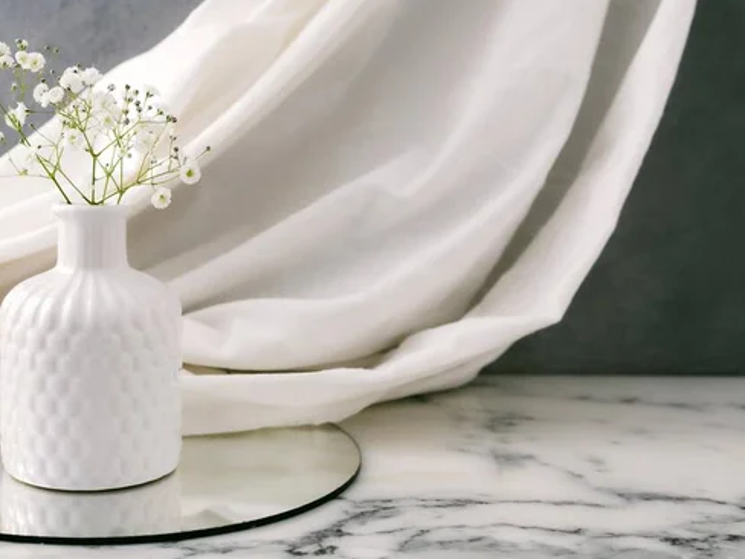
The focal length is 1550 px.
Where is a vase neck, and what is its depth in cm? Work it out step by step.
Pixel: (92, 237)
Opposite edges: (58, 234), (125, 240)
Span in pixels = sqrt((125 - 58)^2 + (240 - 234)^2) = 67 px
Physical span: about 3.3 cm
Depth = focal length * physical span / span in pixels = 1550 * 3.3 / 67 = 76.3 cm
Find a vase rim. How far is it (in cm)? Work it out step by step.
Pixel: (90, 210)
Opposite edges: (52, 210), (130, 210)
Span in pixels = 130 - 52 = 78 px
Physical span: about 3.8 cm
Depth = focal length * physical span / span in pixels = 1550 * 3.8 / 78 = 75.5 cm
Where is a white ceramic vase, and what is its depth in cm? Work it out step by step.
Pixel: (92, 364)
Opposite edges: (89, 489), (92, 208)
Span in pixels = sqrt((92 - 89)^2 + (489 - 208)^2) = 281 px
Physical span: about 13.8 cm
Depth = focal length * physical span / span in pixels = 1550 * 13.8 / 281 = 76.1 cm
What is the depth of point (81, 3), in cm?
99.0
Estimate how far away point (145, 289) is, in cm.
77.6
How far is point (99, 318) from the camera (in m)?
0.756
